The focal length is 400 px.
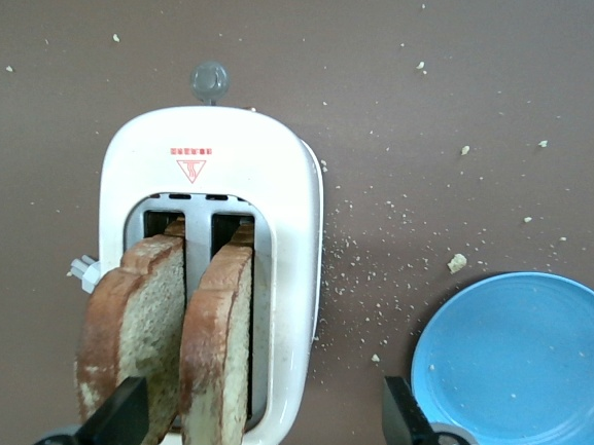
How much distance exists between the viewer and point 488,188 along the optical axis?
1.215 ft

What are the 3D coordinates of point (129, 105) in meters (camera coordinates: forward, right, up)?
(0.388, -0.163, 0.114)

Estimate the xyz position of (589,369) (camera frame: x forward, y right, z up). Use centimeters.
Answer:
(37.1, 27.5, -13.8)

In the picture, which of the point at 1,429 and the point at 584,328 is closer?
the point at 584,328

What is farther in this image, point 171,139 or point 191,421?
point 171,139

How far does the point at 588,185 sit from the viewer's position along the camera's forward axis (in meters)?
0.363

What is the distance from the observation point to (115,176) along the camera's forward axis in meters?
0.229

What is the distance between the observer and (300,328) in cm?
23.7

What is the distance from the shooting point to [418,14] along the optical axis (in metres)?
0.360

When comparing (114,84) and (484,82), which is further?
(114,84)

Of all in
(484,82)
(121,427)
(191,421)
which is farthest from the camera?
(484,82)

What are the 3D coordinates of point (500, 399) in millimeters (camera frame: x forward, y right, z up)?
(384, 199, -173)

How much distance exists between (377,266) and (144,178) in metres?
0.238

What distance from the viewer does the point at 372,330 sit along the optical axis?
1.287 ft

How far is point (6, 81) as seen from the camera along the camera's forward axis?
1.295ft

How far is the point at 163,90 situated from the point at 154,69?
22mm

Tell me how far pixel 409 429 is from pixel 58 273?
1.352 ft

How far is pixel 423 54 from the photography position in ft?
1.192

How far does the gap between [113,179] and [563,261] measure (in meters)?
0.387

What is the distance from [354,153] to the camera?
37.7cm

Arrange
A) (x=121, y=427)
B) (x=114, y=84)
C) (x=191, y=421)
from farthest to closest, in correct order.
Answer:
1. (x=114, y=84)
2. (x=191, y=421)
3. (x=121, y=427)

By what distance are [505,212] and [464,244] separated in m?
0.047

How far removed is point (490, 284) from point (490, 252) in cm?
3.2
